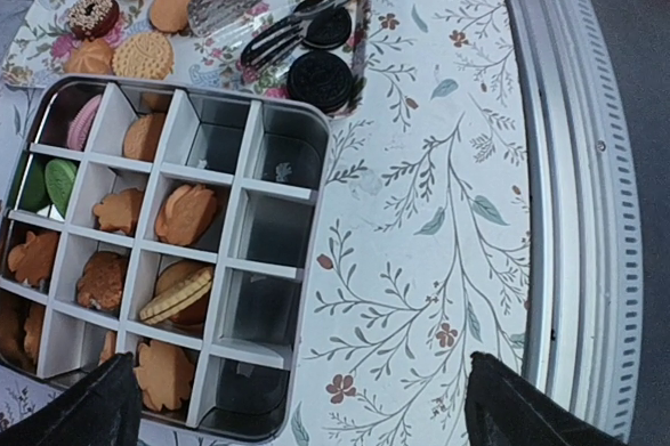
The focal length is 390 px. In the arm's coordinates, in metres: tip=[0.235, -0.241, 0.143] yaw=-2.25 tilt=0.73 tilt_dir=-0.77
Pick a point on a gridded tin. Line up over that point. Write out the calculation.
Gridded tin: at (282, 189)
Going straight down, the gripper lands at: (288, 339)
Gap right in the image ≈ -0.003 m
Gap up in the image ≈ 0.077 m
Image right, in the arm's axes = (cos(yaw), sin(yaw)) = (cos(-2.25), sin(-2.25)) = (-0.628, -0.778)
Image up, in the arm's axes = (-sin(yaw), cos(yaw)) = (0.778, -0.628)
Move = gap right × image right + gap up × image up = -0.003 × (-0.628, -0.778) + 0.077 × (0.778, -0.628) = (0.062, -0.046) m
Target = tip + move = (0.235, -0.241) + (0.062, -0.046) = (0.297, -0.287) m
Distance to move = √(0.062² + (-0.046)²) = 0.077 m
Lined up already (within 0.02 m)? 0.077 ≥ 0.02, so no
